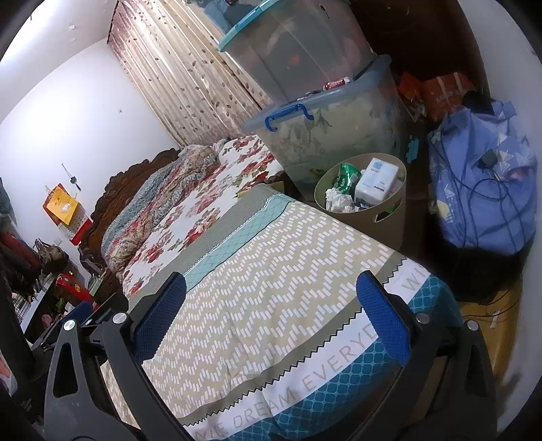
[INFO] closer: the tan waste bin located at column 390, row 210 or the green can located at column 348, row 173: The tan waste bin.
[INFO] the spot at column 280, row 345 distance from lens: 9.2 inches.
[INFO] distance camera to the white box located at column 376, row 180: 14.4 inches.
